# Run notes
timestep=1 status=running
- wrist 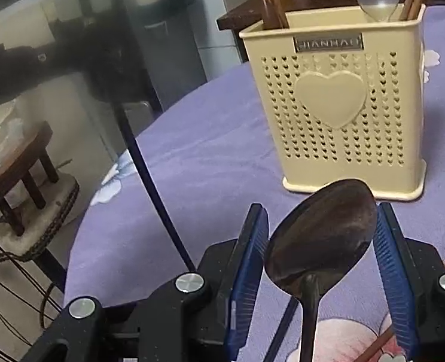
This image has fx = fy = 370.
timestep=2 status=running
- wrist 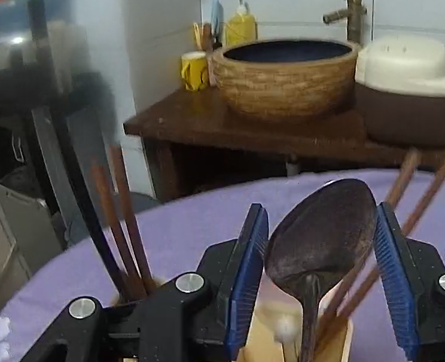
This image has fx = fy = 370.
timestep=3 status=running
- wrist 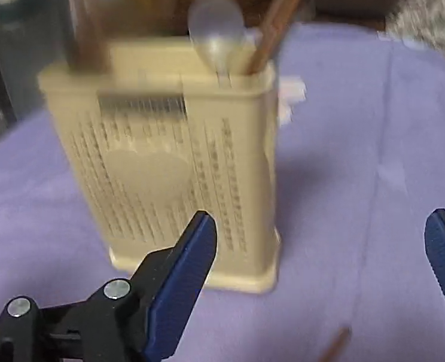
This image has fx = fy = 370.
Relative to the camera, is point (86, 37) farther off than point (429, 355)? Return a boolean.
True
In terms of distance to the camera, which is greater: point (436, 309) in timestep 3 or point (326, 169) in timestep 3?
Point (326, 169) in timestep 3.
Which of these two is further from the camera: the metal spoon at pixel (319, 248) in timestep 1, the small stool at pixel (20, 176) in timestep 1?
The small stool.
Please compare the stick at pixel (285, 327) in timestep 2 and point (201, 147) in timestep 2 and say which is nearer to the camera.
The stick at pixel (285, 327) in timestep 2.
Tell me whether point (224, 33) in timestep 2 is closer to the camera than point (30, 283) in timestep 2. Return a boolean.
False
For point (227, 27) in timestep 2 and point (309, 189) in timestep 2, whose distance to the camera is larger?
Point (227, 27) in timestep 2.
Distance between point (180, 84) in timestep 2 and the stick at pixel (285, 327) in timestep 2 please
106.4 centimeters.
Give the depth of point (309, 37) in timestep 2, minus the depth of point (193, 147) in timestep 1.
59.1 centimeters.
